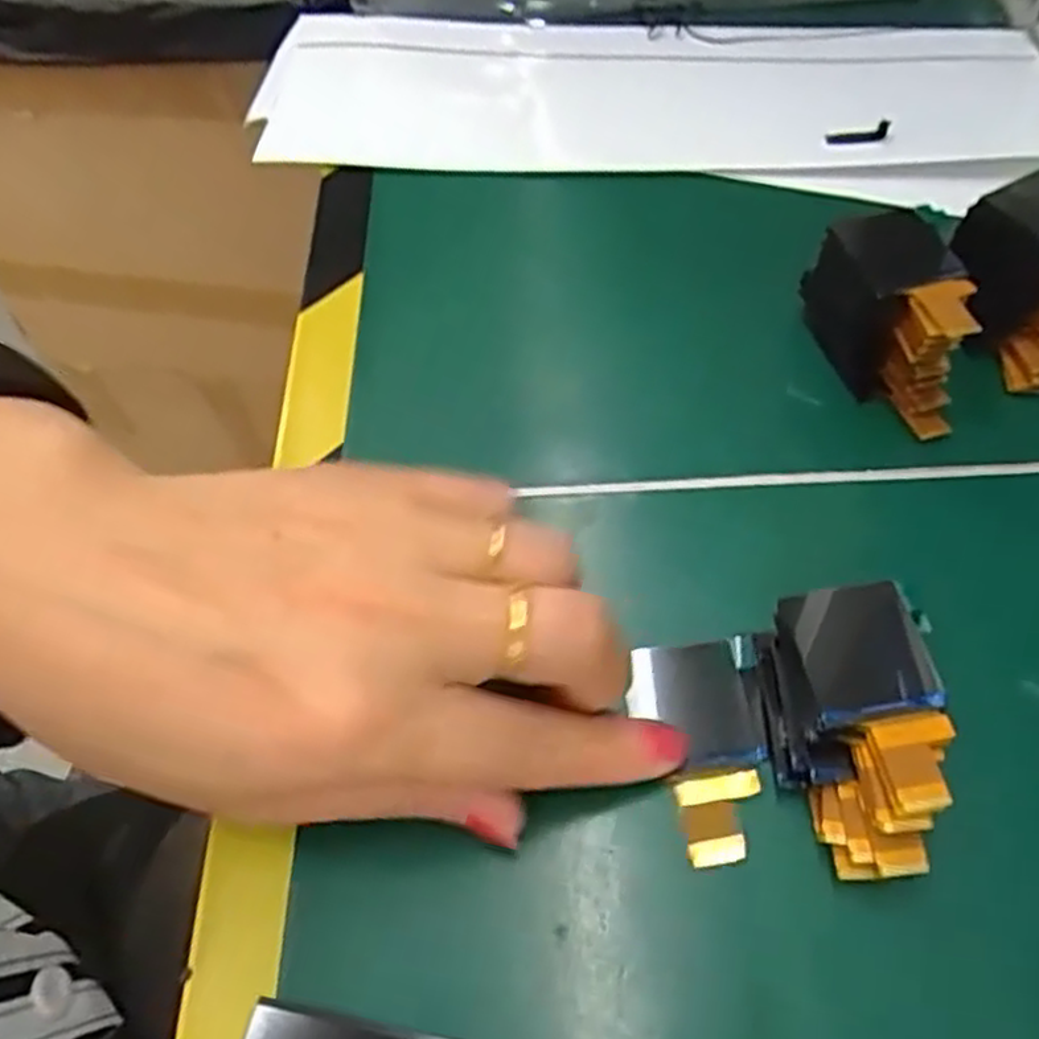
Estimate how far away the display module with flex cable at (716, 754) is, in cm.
20.6
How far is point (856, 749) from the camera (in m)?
0.18
